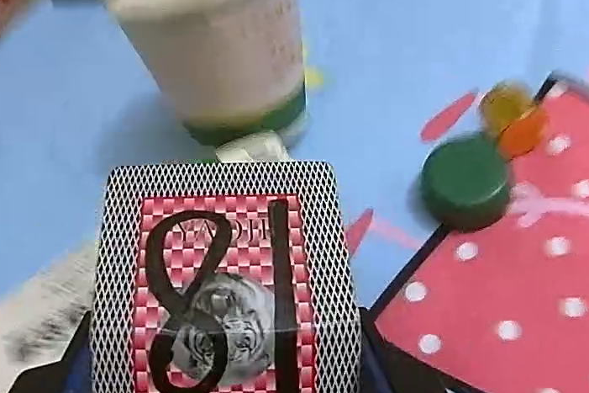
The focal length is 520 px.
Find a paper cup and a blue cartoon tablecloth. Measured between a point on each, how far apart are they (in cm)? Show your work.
Paper cup: pixel (217, 44), depth: about 15.9 cm
Blue cartoon tablecloth: pixel (427, 2), depth: about 21.8 cm
Offset across the image: about 10.6 cm
Depth offset = 21.8 - 15.9 = 5.9 cm
Distance = sqrt(offset across the image^2 + depth offset^2) = sqrt(10.6^2 + 5.9^2) = 12.1 cm
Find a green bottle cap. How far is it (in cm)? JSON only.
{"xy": [466, 184], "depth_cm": 14.6}
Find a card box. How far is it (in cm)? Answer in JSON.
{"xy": [227, 338], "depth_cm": 10.1}
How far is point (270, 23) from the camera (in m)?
0.160
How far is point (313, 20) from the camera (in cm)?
24.0
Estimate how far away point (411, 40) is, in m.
0.207
